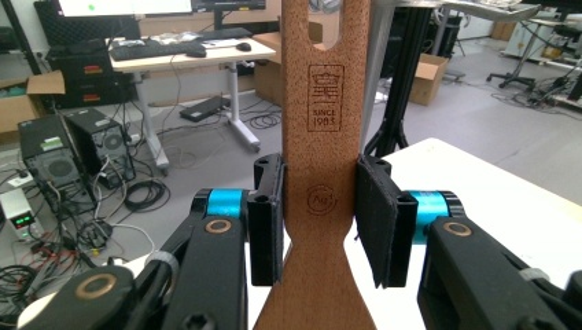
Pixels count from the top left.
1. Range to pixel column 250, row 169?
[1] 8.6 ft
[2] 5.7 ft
2
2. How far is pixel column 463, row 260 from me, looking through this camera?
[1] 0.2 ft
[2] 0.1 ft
1
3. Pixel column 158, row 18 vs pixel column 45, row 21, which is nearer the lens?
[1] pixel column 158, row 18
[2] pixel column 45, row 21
1
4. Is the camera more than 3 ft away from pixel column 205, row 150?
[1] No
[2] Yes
2
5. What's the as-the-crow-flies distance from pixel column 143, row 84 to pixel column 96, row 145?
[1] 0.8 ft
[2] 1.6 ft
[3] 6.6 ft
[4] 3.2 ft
2
